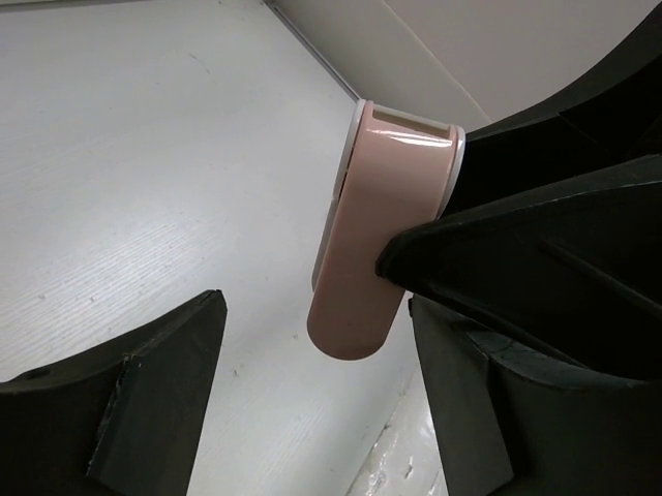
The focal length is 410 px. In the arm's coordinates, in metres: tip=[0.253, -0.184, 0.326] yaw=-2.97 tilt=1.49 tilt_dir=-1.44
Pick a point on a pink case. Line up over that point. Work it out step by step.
Pink case: pixel (378, 238)
Going straight down, the gripper lands at: (158, 433)
Offset right in the image ≈ -0.015 m, after correcting for the viewing angle (in raw pixels, the point is right of the landing spot)
Offset up in the image ≈ -0.014 m, after correcting for the viewing angle (in raw pixels, the point is above the landing spot)
Image right, in the arm's axes = (cos(yaw), sin(yaw)) = (cos(-2.97), sin(-2.97)) = (-0.985, -0.171)
Image up, in the arm's axes = (-sin(yaw), cos(yaw)) = (0.171, -0.985)
Move = offset right × image right + offset up × image up = -0.015 × (-0.985, -0.171) + (-0.014) × (0.171, -0.985) = (0.012, 0.016) m
New position = tip + move = (0.253, -0.184) + (0.012, 0.016) = (0.265, -0.168) m
Distance to move = √(0.012² + 0.016²) = 0.02000 m
Lined up before moving (within 0.02 m)? 0.02000 ≥ 0.02, so no
